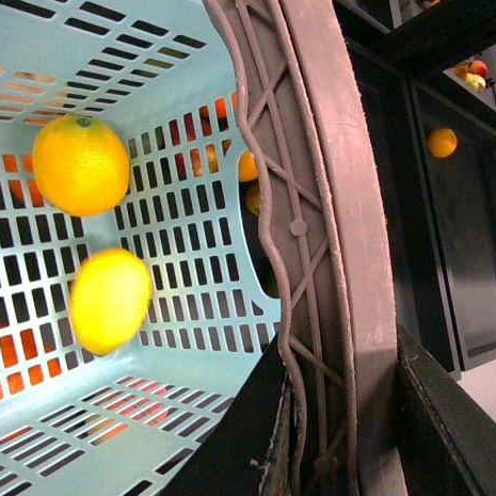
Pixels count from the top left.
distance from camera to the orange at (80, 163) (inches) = 11.1
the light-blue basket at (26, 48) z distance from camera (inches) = 9.0
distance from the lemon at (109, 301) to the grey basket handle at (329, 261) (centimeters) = 27.0
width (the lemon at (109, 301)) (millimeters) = 60
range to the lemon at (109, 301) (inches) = 12.0
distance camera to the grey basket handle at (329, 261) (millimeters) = 81
